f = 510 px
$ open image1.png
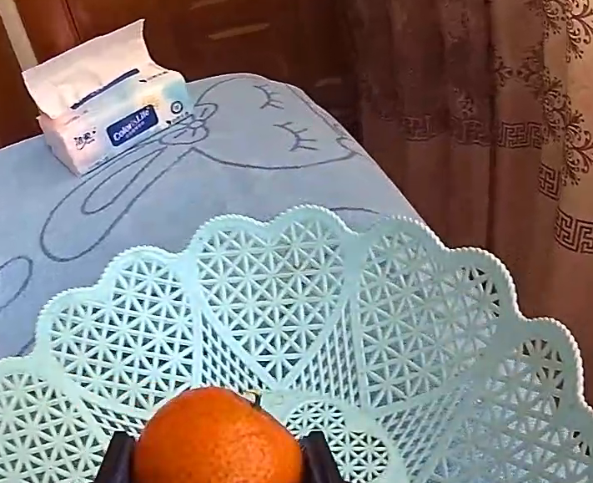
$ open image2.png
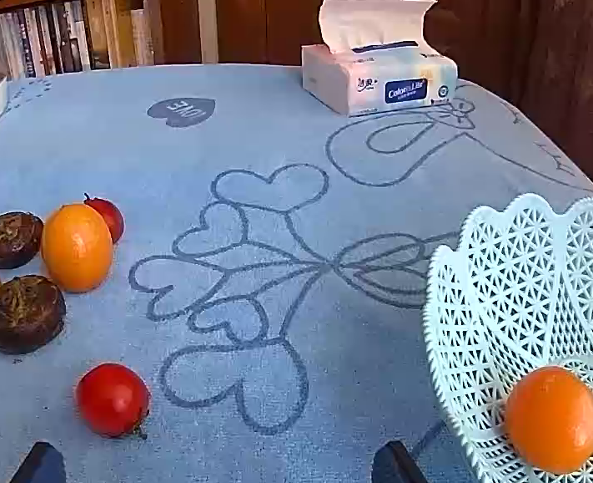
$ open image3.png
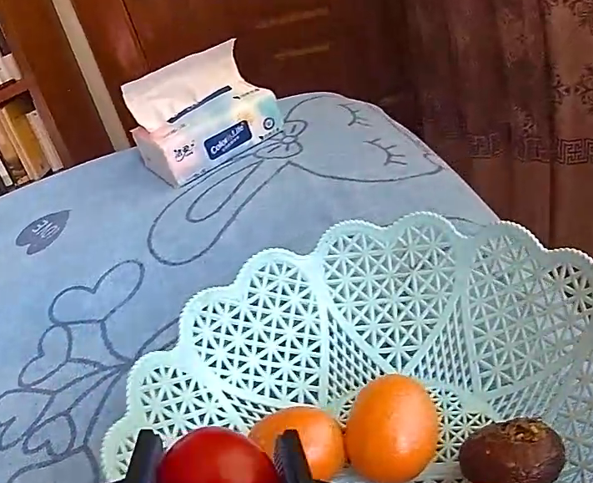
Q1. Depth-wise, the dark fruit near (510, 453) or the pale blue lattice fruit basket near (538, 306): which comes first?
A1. The closer one is the dark fruit.

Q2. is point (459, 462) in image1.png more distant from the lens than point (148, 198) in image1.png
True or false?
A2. false

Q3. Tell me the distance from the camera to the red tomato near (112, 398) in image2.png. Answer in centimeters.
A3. It's roughly 16.9 centimeters from the lens.

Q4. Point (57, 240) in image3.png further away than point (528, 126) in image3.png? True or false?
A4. false

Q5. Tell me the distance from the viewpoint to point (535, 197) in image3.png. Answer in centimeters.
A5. It's about 90.2 centimeters away.

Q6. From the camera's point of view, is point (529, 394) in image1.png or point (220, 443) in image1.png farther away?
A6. Point (529, 394) in image1.png is more distant.

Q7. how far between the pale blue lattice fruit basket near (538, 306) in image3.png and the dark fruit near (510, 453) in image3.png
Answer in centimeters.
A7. Straight line: 7.7 centimeters.

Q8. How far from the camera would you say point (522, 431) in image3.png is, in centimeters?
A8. Looks like 16.3 centimeters.

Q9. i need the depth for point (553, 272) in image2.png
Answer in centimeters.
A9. It's 23.6 centimeters away.

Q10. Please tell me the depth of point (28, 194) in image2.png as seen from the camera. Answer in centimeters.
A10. It's roughly 32.3 centimeters from the lens.

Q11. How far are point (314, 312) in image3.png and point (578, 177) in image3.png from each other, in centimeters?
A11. I'd say 81.1 centimeters.

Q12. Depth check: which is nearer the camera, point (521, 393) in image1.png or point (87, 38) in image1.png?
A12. Looks like point (521, 393) in image1.png.

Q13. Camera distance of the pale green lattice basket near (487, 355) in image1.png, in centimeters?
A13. Its depth is about 17.3 centimeters.

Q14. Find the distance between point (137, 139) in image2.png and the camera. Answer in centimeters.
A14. Point (137, 139) in image2.png sits about 39.6 centimeters away.

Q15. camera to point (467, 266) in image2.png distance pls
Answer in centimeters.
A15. Roughly 20.9 centimeters.

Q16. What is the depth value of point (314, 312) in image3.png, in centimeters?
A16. Depth: 25.1 centimeters.

